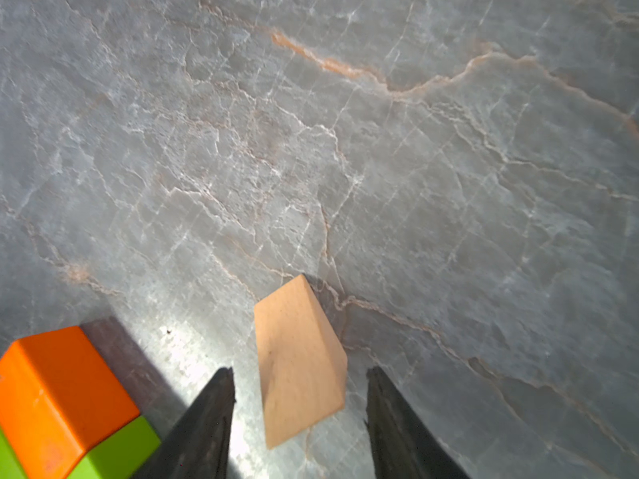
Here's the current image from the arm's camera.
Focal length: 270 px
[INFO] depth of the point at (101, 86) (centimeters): 15.3
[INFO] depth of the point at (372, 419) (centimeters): 9.2
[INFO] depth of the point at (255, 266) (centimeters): 13.1
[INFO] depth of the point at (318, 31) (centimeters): 13.6
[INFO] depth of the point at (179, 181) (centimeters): 14.0
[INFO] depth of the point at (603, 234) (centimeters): 11.4
